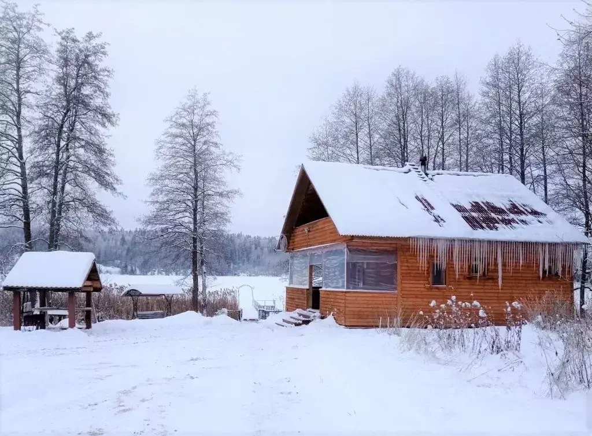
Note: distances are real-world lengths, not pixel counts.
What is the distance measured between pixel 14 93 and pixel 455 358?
19451 millimetres

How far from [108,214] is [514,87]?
72.4 ft

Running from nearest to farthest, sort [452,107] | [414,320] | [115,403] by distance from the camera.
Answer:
[115,403] → [414,320] → [452,107]

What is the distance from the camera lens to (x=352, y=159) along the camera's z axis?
29.7 metres

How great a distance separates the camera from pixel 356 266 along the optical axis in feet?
52.7

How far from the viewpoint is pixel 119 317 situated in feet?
72.1

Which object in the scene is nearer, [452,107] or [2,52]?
[2,52]

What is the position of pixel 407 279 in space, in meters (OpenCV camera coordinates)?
(3.74, 2.05, 16.11)

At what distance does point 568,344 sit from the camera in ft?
24.4

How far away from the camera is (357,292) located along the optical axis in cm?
1573

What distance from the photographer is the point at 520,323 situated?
9352mm

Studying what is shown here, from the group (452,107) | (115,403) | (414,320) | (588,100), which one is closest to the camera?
(115,403)

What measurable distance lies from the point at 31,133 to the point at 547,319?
19246 millimetres

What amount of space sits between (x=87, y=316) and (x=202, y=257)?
31.1ft

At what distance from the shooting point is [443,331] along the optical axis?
973 centimetres

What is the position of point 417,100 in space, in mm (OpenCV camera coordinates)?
(7558, -7306, 29891)

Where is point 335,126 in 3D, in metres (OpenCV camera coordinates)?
(2.47, -5.71, 29.84)

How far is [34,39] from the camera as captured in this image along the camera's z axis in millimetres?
19312

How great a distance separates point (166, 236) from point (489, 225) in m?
15.4

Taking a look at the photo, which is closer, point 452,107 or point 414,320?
point 414,320

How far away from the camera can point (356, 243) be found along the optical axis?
1574cm

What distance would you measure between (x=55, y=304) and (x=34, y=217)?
14.4 ft

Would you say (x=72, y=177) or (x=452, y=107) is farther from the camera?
(x=452, y=107)
